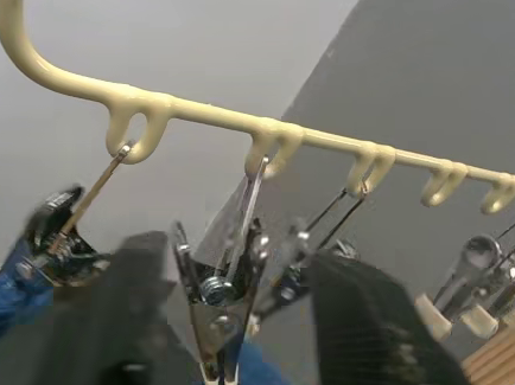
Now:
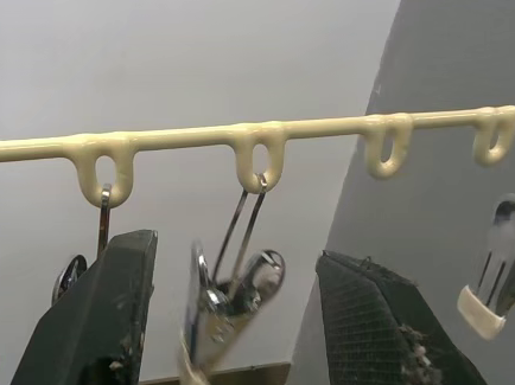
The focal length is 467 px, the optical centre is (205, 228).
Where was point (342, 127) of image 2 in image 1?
moved
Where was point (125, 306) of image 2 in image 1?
on the gripper
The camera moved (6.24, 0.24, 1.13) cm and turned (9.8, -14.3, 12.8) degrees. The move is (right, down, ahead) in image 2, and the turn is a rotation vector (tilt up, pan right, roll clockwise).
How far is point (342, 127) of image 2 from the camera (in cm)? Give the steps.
Match in image 1: it moved, so can't triangulate
Depth by eye ≈ 16.3 cm
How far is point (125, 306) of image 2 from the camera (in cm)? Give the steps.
Match in image 1: it moves with the camera, so can't triangulate
Depth by eye ≈ 7.2 cm
